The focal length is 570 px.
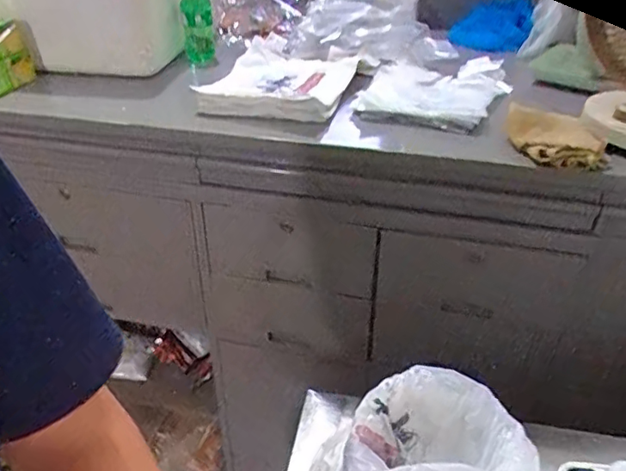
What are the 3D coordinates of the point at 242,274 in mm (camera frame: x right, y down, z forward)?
(-126, 69, 1012)

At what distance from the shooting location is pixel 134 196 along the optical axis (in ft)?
3.237

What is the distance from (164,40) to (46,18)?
208 mm

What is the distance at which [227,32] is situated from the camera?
118.6cm

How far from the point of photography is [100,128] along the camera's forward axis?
0.981 m

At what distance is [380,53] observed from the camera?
114.2 centimetres

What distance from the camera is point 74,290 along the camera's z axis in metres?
0.334

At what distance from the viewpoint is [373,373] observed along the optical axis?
1059mm

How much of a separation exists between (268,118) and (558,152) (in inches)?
17.05

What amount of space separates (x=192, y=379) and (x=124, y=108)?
2.108ft

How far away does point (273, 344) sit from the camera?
1.094 meters

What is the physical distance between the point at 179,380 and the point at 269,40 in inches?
31.19

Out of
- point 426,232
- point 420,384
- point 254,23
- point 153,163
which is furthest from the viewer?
point 254,23

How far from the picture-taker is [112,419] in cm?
39.4

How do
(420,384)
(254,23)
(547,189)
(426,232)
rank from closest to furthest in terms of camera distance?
(420,384), (547,189), (426,232), (254,23)

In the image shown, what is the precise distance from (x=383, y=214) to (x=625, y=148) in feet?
1.128

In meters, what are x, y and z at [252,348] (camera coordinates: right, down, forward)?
(-0.121, 0.224, 1.130)

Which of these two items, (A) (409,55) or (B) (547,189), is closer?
(B) (547,189)

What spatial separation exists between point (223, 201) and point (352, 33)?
454 mm

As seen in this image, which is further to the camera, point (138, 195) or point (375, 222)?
point (138, 195)

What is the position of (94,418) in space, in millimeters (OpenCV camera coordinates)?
(-147, 123, 378)

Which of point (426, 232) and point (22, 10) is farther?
point (22, 10)

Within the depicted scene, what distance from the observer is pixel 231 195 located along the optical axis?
92.2 centimetres
